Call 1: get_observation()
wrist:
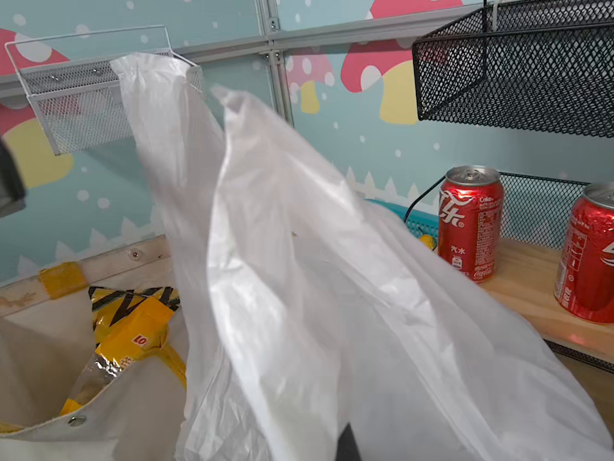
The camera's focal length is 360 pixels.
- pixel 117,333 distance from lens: 43.4 centimeters
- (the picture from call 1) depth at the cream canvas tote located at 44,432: 28.7 centimeters
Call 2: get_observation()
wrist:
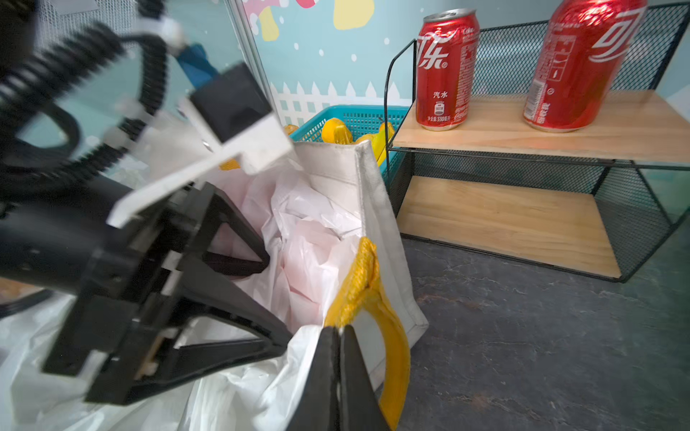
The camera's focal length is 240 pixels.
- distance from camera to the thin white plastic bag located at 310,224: 18.9 centimeters
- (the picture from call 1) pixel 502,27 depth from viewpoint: 44.6 centimeters
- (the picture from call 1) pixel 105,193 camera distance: 75.1 centimeters
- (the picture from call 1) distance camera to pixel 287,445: 7.3 centimeters
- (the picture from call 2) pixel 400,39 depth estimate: 48.9 centimeters
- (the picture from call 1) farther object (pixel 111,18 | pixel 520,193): pixel 111,18
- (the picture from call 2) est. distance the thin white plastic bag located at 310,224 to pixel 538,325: 30.0 centimeters
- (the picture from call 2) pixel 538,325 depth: 28.5 centimeters
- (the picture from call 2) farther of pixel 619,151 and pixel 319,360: pixel 619,151
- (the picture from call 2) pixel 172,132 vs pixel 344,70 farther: pixel 344,70
